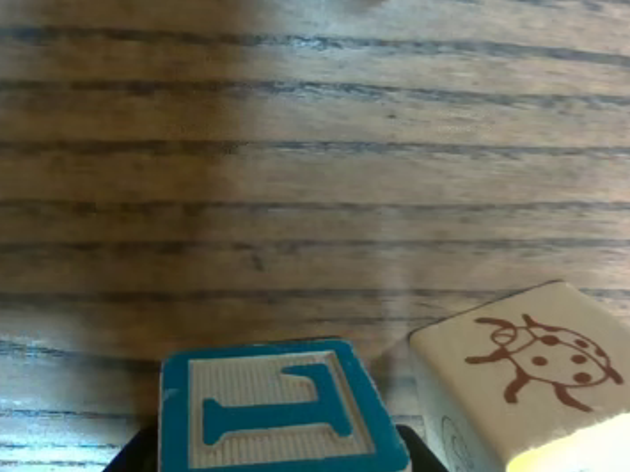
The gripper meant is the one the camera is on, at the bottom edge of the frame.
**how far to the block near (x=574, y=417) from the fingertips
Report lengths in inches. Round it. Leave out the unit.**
2

